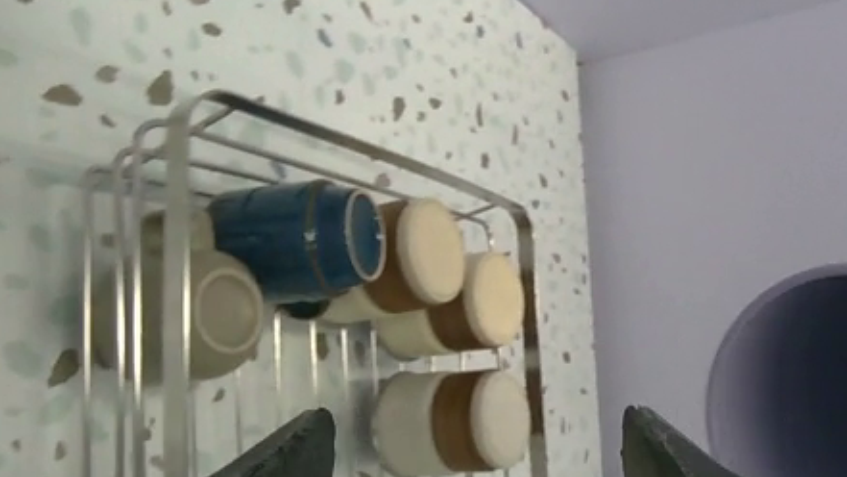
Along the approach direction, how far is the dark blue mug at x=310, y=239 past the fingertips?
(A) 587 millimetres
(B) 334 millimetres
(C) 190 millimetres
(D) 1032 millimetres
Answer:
C
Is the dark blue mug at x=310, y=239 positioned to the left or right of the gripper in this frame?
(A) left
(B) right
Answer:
A
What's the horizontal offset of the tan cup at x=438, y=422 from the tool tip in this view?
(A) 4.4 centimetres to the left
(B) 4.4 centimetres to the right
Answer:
A
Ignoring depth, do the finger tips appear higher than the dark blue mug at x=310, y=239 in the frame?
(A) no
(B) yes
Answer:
A
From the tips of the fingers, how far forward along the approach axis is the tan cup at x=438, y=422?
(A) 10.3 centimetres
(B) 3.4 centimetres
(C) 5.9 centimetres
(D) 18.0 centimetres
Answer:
D
